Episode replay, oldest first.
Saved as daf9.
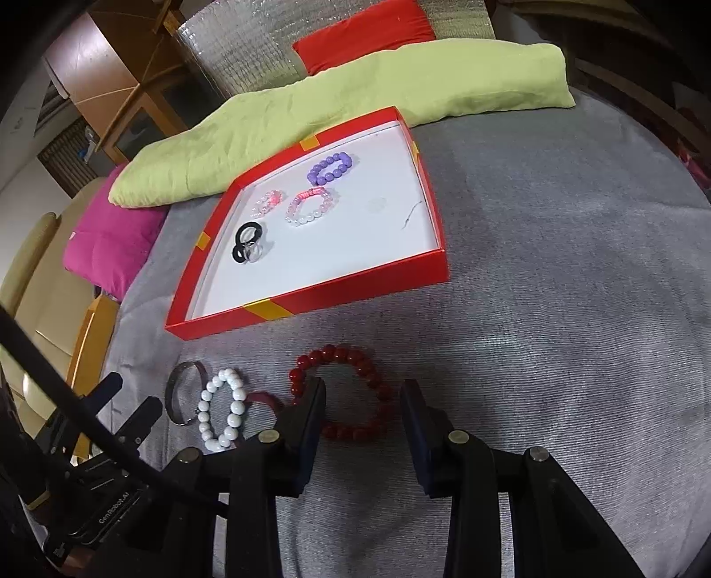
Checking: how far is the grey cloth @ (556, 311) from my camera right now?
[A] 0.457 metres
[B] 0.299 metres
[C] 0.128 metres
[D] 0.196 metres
[C]
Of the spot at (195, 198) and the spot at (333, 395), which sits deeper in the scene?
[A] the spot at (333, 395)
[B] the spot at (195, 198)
[B]
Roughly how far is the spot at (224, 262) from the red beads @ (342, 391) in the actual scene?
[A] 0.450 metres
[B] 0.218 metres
[B]
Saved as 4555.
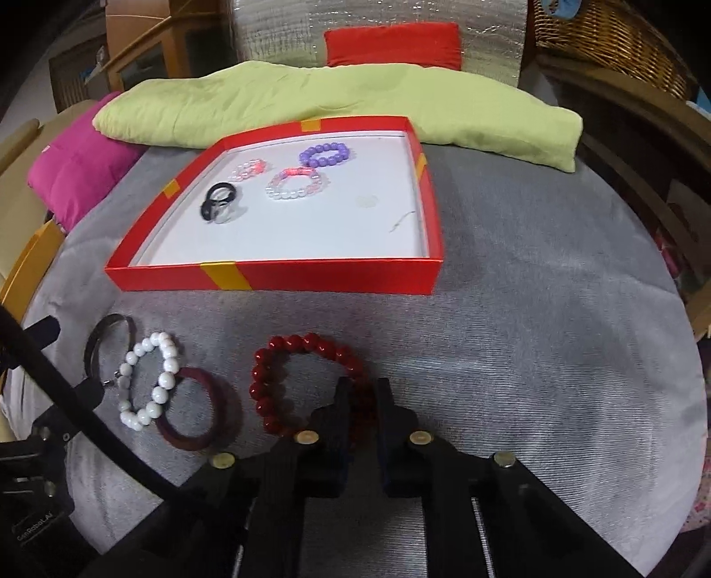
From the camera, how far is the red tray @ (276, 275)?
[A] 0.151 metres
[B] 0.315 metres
[A]
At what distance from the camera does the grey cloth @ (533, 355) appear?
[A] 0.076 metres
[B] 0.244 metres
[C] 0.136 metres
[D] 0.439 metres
[C]
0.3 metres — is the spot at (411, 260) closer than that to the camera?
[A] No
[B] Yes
[B]
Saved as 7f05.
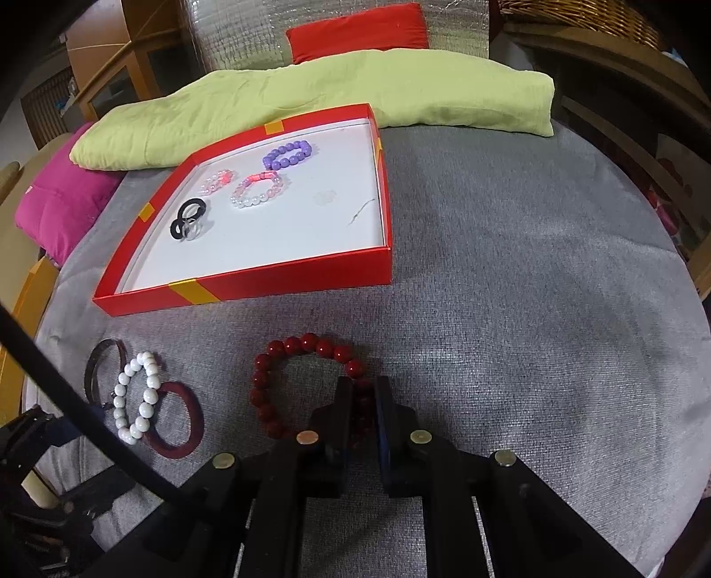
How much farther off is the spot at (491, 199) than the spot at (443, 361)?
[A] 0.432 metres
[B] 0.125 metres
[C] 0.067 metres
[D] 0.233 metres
[C]
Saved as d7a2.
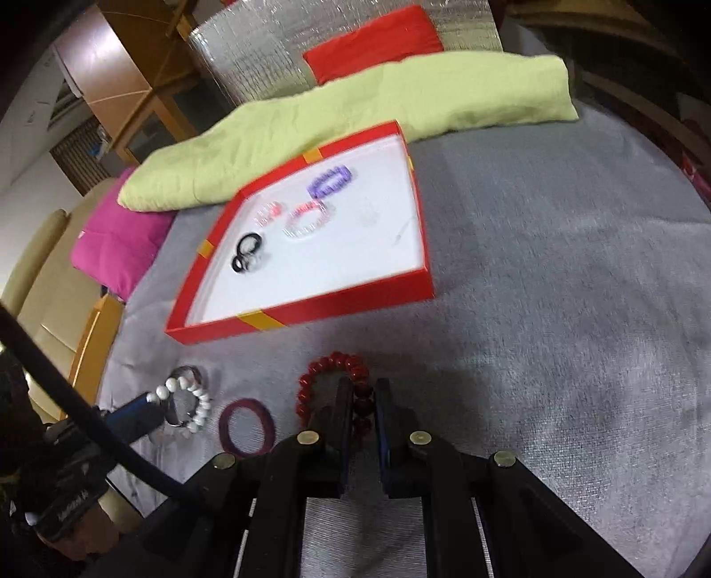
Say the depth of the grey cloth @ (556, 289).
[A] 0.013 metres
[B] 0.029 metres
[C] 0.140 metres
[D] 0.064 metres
[C]
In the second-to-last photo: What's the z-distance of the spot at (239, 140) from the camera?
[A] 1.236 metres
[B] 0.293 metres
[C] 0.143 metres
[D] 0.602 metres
[B]
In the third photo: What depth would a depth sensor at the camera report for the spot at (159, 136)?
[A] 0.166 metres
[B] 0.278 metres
[B]
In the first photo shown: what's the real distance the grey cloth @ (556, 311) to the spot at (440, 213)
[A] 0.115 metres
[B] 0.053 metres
[A]
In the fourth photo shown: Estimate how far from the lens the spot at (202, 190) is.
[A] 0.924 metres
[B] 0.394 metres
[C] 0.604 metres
[B]
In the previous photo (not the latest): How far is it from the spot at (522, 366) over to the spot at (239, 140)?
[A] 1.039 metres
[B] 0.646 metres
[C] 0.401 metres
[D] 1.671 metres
[C]
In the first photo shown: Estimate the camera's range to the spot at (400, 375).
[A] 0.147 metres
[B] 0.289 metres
[A]
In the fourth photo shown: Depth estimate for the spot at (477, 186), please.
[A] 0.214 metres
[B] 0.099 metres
[A]
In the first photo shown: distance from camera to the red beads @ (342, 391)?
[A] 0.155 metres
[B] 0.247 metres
[A]
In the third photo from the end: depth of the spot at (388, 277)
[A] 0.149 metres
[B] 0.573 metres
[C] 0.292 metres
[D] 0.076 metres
[A]
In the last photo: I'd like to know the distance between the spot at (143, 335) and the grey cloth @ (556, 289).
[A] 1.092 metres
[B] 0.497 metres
[B]
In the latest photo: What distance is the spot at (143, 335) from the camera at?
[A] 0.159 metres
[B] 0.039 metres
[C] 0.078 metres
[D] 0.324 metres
[D]
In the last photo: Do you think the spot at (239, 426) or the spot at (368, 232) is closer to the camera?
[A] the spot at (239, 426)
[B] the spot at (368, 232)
[A]
